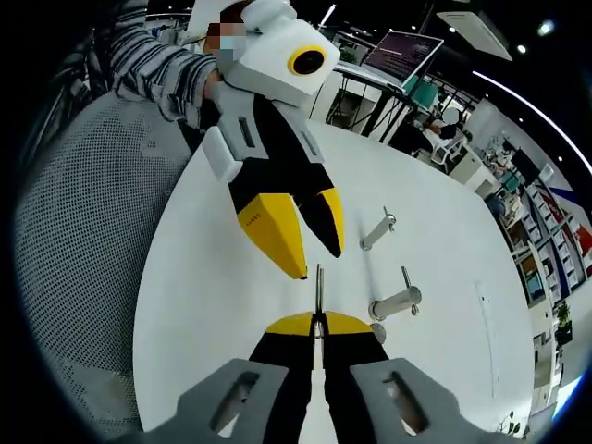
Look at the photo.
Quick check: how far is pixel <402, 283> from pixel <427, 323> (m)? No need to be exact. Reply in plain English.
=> About 0.07 meters apart.
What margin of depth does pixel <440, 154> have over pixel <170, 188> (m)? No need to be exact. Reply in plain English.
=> 1.65 meters, approximately.
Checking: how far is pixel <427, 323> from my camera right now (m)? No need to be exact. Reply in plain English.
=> 0.21 meters, roughly.
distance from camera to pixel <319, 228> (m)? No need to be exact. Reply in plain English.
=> About 0.13 meters from the camera.
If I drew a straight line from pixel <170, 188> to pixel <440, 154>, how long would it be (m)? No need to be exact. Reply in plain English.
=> 2.59 meters
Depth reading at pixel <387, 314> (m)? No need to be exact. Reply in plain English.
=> Roughly 0.18 meters.
